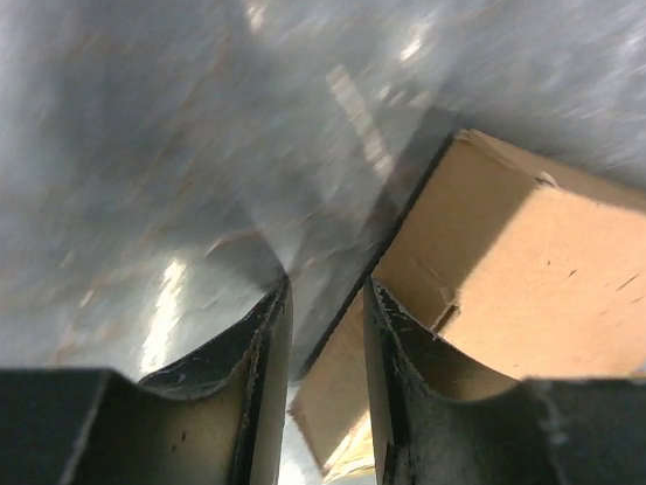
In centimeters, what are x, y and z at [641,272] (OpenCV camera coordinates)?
(12.1, 1.2, 17.0)

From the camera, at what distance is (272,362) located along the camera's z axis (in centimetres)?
10.0

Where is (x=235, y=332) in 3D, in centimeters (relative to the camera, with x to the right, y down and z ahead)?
(-1.9, 2.0, 10.1)

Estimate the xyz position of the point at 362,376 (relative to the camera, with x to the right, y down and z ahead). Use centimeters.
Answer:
(1.4, 4.5, 15.5)

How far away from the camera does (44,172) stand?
0.097 meters

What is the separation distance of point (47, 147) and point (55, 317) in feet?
0.166

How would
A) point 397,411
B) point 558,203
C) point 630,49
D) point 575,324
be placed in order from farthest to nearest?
1. point 575,324
2. point 630,49
3. point 558,203
4. point 397,411

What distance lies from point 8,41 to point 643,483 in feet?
0.342

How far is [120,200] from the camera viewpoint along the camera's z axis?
4.23 inches

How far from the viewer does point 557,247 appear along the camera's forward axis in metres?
0.132

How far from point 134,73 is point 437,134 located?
8.2 centimetres

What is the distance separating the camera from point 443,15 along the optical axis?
0.108 m

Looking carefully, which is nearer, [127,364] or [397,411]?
[397,411]

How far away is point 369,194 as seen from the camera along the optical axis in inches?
5.39

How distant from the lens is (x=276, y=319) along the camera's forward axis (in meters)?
0.110

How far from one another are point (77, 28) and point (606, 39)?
0.460ft

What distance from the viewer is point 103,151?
0.098m

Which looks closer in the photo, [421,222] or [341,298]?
[421,222]

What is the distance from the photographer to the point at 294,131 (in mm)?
113

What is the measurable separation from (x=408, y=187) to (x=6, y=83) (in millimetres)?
103

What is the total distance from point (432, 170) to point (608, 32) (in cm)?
6.5

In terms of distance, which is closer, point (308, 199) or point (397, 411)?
point (397, 411)

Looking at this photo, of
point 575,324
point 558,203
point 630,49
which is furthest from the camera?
point 575,324
